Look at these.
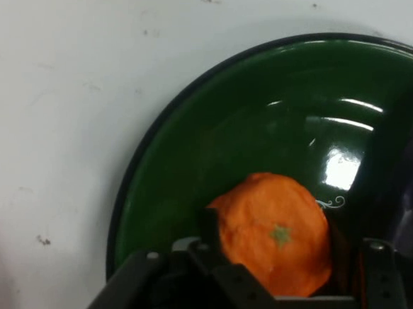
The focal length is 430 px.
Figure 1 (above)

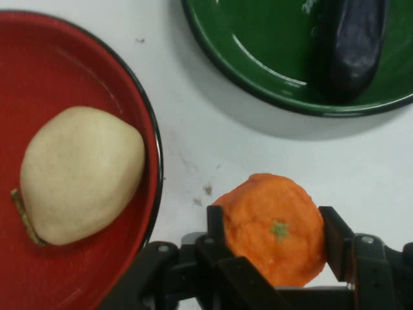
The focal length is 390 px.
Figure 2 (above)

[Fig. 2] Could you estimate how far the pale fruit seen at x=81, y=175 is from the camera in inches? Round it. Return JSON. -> {"answer_in": 9}
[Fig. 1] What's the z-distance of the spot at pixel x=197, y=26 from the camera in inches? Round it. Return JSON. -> {"answer_in": 10}
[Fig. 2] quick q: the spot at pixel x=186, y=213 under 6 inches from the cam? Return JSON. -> {"answer": false}
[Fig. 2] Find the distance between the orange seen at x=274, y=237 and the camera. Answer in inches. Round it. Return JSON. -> {"answer_in": 6}
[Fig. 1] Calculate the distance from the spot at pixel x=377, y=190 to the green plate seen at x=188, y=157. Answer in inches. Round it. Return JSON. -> {"answer_in": 4}
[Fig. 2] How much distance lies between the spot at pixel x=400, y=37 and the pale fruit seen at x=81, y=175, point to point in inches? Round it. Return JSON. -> {"answer_in": 10}
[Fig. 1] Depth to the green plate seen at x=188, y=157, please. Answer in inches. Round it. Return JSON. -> {"answer_in": 9}
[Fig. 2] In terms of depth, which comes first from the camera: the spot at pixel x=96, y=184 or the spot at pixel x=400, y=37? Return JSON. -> {"answer": "spot at pixel x=96, y=184"}
